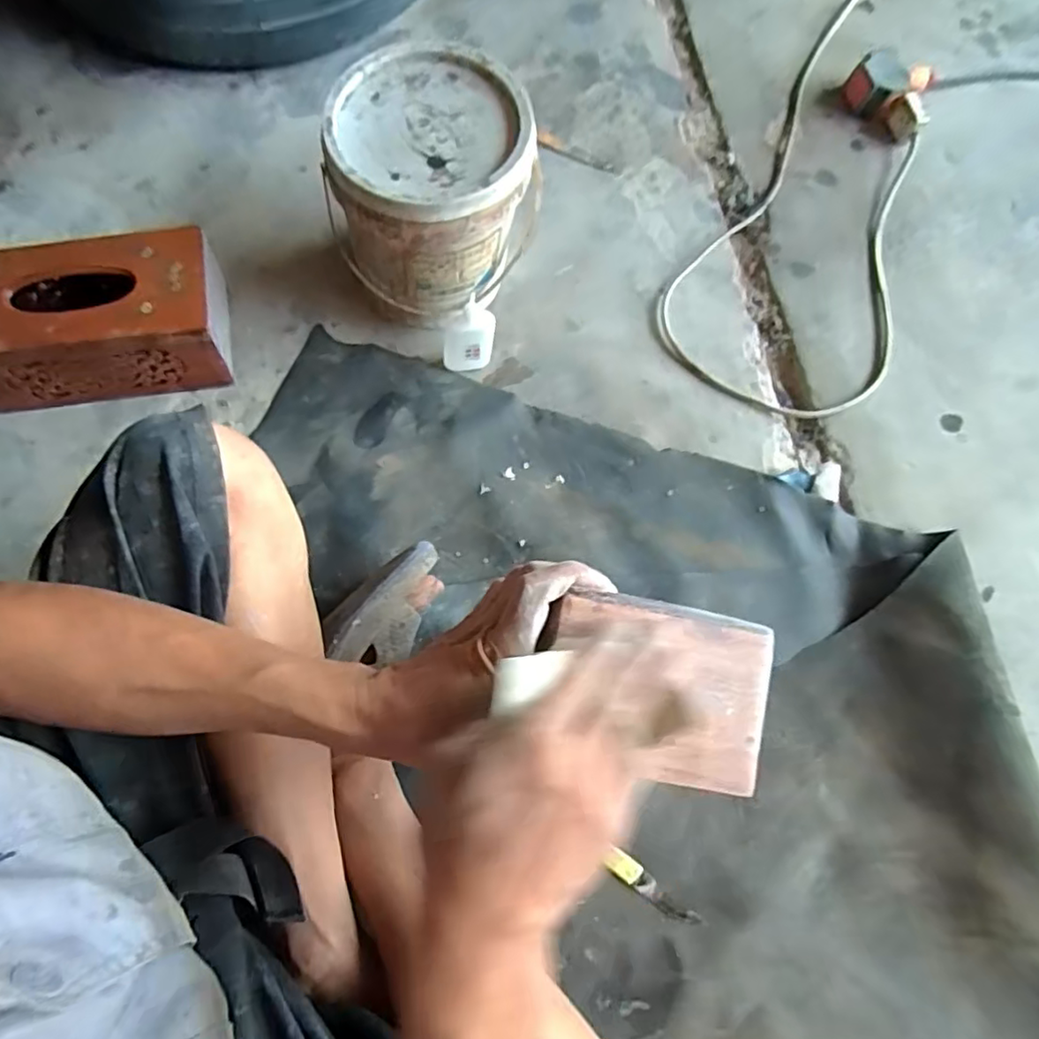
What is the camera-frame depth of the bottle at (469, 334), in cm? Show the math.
Edge pixels: (471, 294), (459, 373)
Real size parallel to the image plane ~ 8.5 cm
Size in the image = sqrt((471 - 459)**2 + (373 - 294)**2) = 80 px
Focal length ~ 610 px
Depth = focal length * real size / size in the image = 610 * 8.5 / 80 = 64.8 cm
